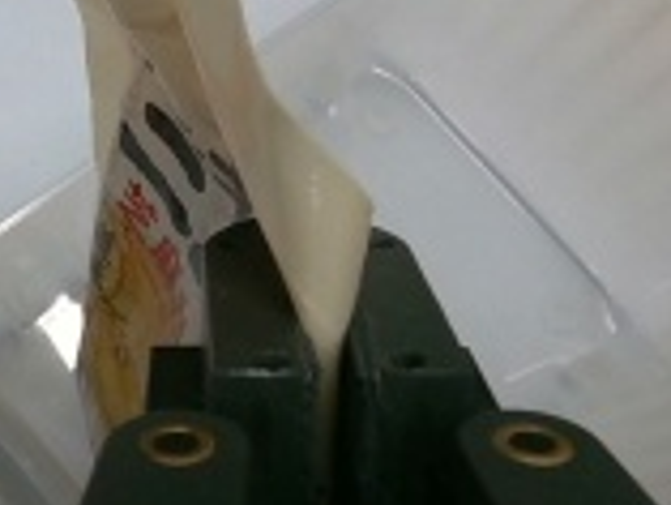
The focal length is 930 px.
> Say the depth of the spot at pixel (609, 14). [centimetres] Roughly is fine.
27 centimetres.
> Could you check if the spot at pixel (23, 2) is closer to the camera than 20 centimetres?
No.
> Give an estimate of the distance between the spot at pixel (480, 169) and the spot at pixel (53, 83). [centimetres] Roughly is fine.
15 centimetres.
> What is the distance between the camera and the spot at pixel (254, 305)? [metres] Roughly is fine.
0.09 metres.
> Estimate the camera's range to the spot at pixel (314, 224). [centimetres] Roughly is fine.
9 centimetres.
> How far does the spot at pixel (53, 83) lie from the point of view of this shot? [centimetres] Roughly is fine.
28 centimetres.
